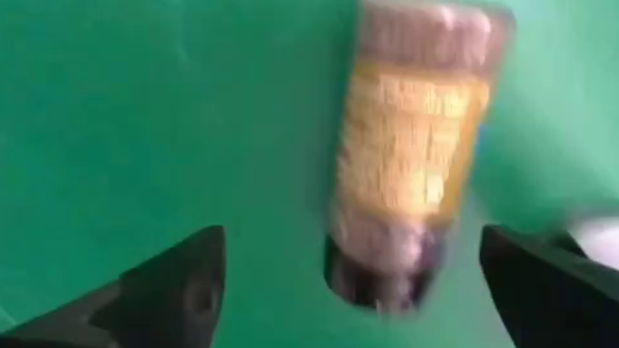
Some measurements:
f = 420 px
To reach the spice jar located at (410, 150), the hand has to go right.
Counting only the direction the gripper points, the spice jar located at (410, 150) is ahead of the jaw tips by 2.4 centimeters.
